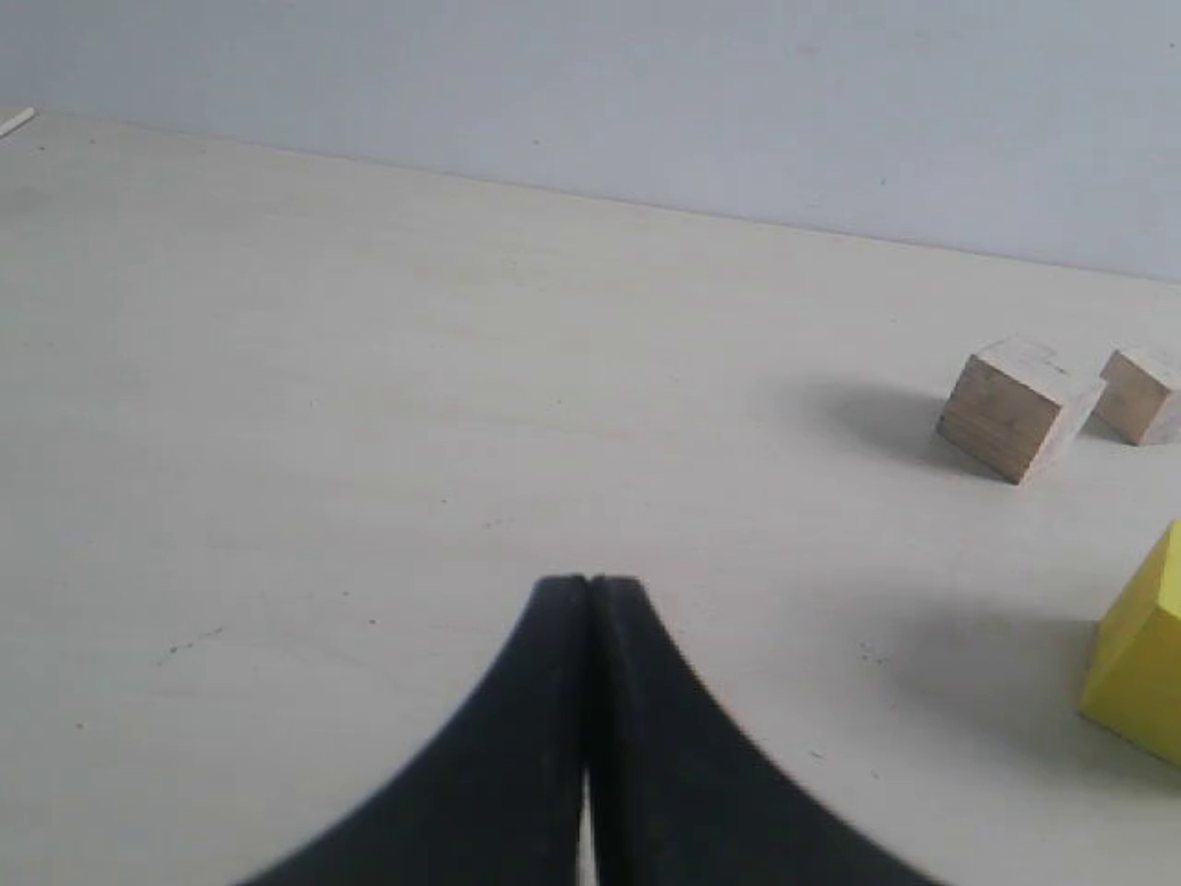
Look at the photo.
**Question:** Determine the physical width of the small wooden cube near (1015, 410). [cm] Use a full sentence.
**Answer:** The real width of the small wooden cube near (1015, 410) is roughly 6.2 centimeters.

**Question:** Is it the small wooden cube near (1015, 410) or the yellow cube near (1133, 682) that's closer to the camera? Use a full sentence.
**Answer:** Of the small wooden cube near (1015, 410) and the yellow cube near (1133, 682), the lower depth value goes to the yellow cube.

